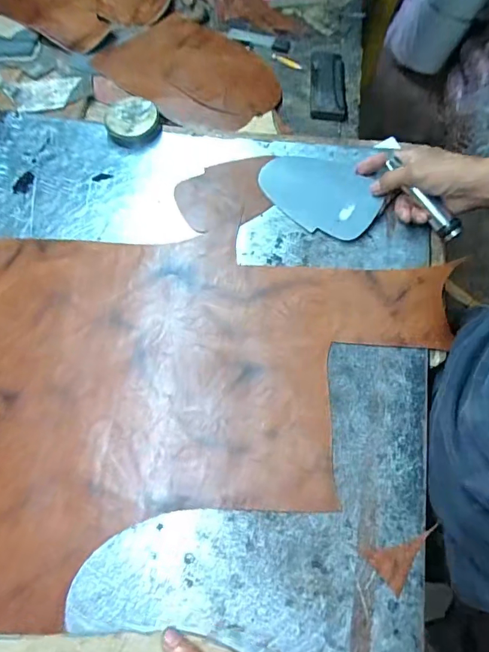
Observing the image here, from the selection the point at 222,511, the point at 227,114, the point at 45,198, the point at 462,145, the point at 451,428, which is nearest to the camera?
the point at 451,428

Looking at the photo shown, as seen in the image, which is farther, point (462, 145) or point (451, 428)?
point (462, 145)

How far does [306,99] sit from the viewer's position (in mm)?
671

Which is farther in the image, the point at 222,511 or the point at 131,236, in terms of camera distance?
the point at 131,236

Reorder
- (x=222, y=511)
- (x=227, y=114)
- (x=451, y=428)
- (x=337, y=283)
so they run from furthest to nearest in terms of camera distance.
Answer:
(x=227, y=114), (x=337, y=283), (x=222, y=511), (x=451, y=428)

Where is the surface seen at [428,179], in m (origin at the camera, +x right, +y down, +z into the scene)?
(0.204, -0.162, 0.474)

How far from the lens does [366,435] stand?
0.443 m

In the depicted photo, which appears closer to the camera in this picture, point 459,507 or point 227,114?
point 459,507

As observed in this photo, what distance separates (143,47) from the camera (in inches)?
28.28

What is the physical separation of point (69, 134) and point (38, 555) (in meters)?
0.549

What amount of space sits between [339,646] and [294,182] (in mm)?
505

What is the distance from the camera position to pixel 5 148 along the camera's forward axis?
0.613m

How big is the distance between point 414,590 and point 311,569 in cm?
9.2

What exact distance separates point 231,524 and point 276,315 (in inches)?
8.92

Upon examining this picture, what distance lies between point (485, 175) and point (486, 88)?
1439mm

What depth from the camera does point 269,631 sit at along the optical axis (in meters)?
0.379

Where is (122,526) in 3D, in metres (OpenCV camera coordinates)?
(-0.117, 0.193, 0.412)

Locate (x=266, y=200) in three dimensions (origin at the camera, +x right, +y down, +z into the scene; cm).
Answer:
(2.8, -16.5, 56.1)

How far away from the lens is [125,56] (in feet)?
2.313

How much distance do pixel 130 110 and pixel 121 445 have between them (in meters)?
0.465

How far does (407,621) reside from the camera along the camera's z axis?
37.8cm

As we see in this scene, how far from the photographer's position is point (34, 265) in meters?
0.525

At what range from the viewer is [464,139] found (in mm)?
1490
